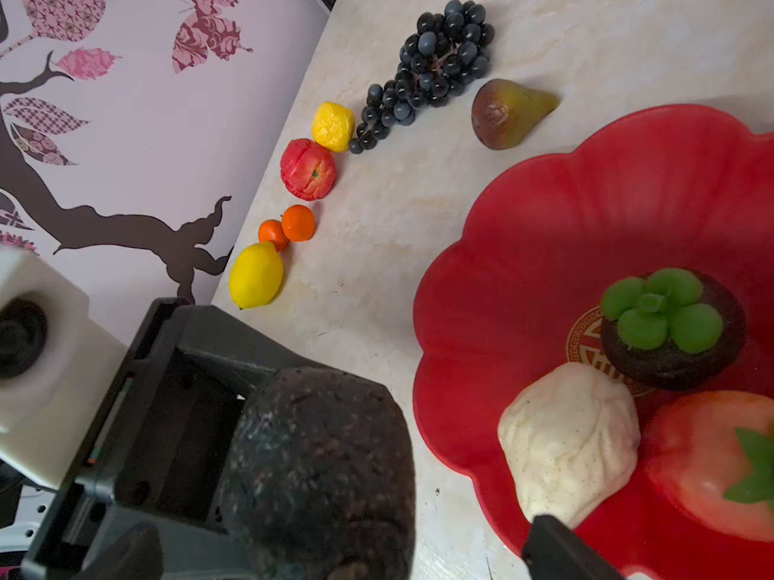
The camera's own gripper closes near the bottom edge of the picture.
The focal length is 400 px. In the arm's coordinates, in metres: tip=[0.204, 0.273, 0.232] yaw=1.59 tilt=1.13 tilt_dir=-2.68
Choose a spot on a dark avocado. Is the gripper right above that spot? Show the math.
Dark avocado: pixel (320, 468)
Spot straight below the gripper: (347, 544)
Gap right in the image ≈ 0.005 m (measured parallel to the ground, though from here the point appears left of the landing spot)
Gap up in the image ≈ 0.015 m
Image right, in the arm's axes = (cos(yaw), sin(yaw)) = (cos(1.59), sin(1.59)) = (-0.019, 1.000)
Image up, in the arm's axes = (-sin(yaw), cos(yaw)) = (-1.000, -0.019)
Move = gap right * image right + gap up * image up = 0.005 * (-0.019, 1.000) + 0.015 * (-1.000, -0.019) = (-0.015, 0.005) m
New position = tip + move = (0.204, 0.273) + (-0.015, 0.005) = (0.189, 0.278) m
Distance to move = sqrt((-0.015)^2 + 0.005^2) = 0.016 m
Lined up (within 0.02 m)? 0.016 < 0.02, so yes
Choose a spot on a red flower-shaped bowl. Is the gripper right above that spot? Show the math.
Red flower-shaped bowl: pixel (559, 235)
Spot straight below the gripper: (347, 544)
Gap right in the image ≈ 0.033 m
Gap up in the image ≈ 0.189 m
Image right, in the arm's axes = (cos(yaw), sin(yaw)) = (cos(1.59), sin(1.59)) = (-0.019, 1.000)
Image up, in the arm's axes = (-sin(yaw), cos(yaw)) = (-1.000, -0.019)
Move = gap right * image right + gap up * image up = 0.033 * (-0.019, 1.000) + 0.189 * (-1.000, -0.019) = (-0.190, 0.029) m
New position = tip + move = (0.204, 0.273) + (-0.190, 0.029) = (0.014, 0.302) m
Distance to move = sqrt((-0.190)^2 + 0.029^2) = 0.192 m
Lined up (within 0.02 m)? 0.192 >= 0.02, so no
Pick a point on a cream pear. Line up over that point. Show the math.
Cream pear: pixel (568, 444)
Spot straight below the gripper: (347, 544)
Gap right in the image ≈ 0.017 m
Gap up in the image ≈ 0.045 m
Image right, in the arm's axes = (cos(yaw), sin(yaw)) = (cos(1.59), sin(1.59)) = (-0.019, 1.000)
Image up, in the arm's axes = (-sin(yaw), cos(yaw)) = (-1.000, -0.019)
Move = gap right * image right + gap up * image up = 0.017 * (-0.019, 1.000) + 0.045 * (-1.000, -0.019) = (-0.045, 0.016) m
New position = tip + move = (0.204, 0.273) + (-0.045, 0.016) = (0.159, 0.289) m
Distance to move = sqrt((-0.045)^2 + 0.016^2) = 0.048 m
Lined up already (within 0.02 m)? 0.048 >= 0.02, so no
